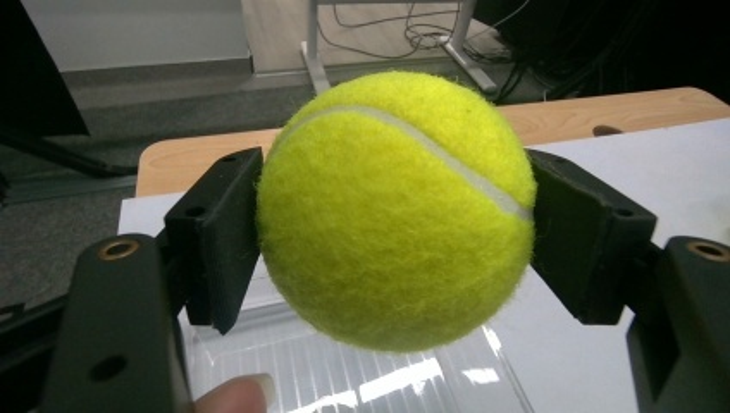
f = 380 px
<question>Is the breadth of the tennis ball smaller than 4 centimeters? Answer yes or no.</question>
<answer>No</answer>
